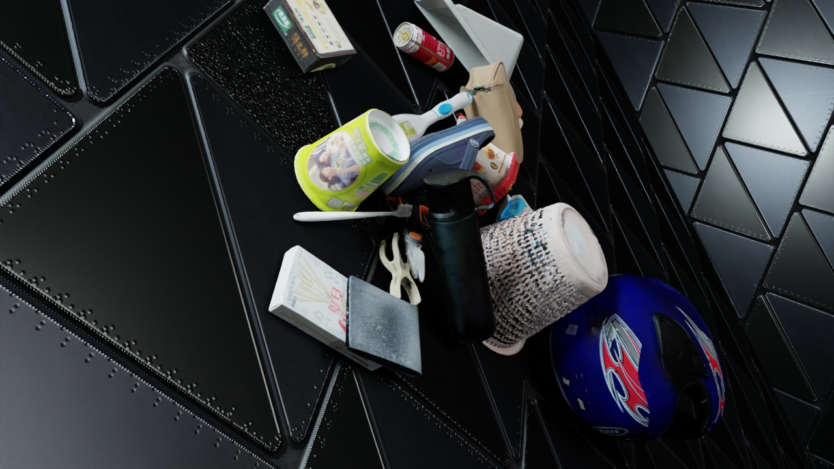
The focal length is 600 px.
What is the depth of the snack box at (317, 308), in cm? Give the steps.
Opposite edges: (270, 300), (381, 365)
True size parallel to the image plane: about 15.1 cm
Apparent size = sqrt((381 - 270)^2 + (365 - 300)^2) = 129 px
Depth = focal length * true size / apparent size = 600 * 15.1 / 129 = 70.2 cm
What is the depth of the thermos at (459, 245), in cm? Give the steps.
Opposite edges: (451, 170), (468, 342)
True size parallel to the image plane: about 23.7 cm
Apparent size = sqrt((468 - 451)^2 + (342 - 170)^2) = 173 px
Depth = focal length * true size / apparent size = 600 * 23.7 / 173 = 82.2 cm
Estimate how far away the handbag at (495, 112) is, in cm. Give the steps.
Opposite edges: (480, 66), (519, 163)
True size parallel to the image plane: about 20.2 cm
Apparent size = sqrt((519 - 480)^2 + (163 - 66)^2) = 105 px
Depth = focal length * true size / apparent size = 600 * 20.2 / 105 = 115.4 cm
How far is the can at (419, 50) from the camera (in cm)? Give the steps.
Opposite edges: (395, 29), (452, 65)
True size parallel to the image plane: about 13.3 cm
Apparent size = sqrt((452 - 395)^2 + (65 - 29)^2) = 67 px
Depth = focal length * true size / apparent size = 600 * 13.3 / 67 = 119.1 cm
